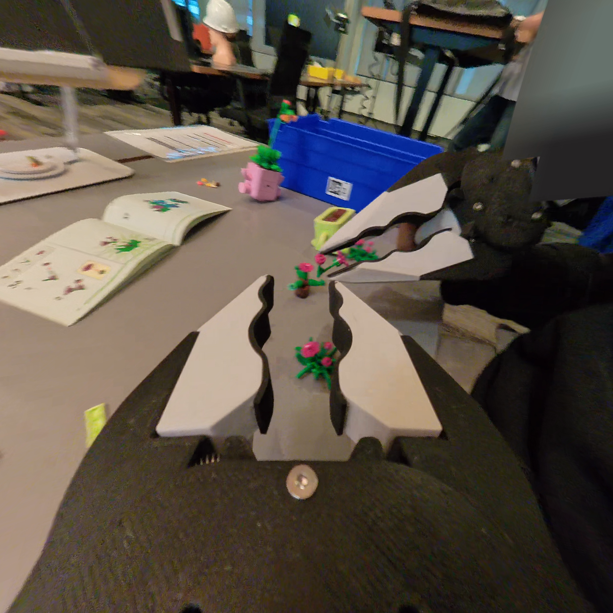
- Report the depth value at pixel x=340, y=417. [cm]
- It's 7.6 cm away.
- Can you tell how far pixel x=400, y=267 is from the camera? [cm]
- 18.0 cm from the camera.
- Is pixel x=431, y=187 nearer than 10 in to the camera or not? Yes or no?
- Yes.
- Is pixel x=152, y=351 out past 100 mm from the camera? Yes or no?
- Yes.
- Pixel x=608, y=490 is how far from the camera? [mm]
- 129 mm, roughly.
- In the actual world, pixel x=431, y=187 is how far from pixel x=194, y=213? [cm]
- Estimated: 27.9 cm.
